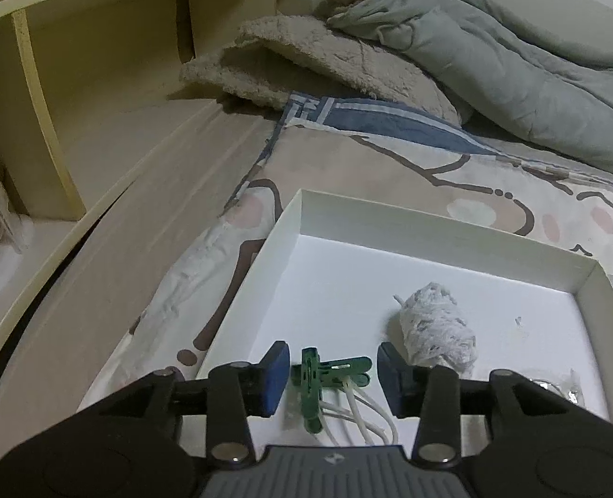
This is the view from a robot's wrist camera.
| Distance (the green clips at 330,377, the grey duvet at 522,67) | 70.0 centimetres |
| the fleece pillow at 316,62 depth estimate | 49.9 centimetres |
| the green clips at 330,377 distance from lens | 20.9 centimetres |
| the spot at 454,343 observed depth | 19.2 centimetres |
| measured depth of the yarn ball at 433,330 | 20.7 centimetres |
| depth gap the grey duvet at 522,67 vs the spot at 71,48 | 8.3 centimetres |
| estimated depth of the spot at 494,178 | 42.8 centimetres |
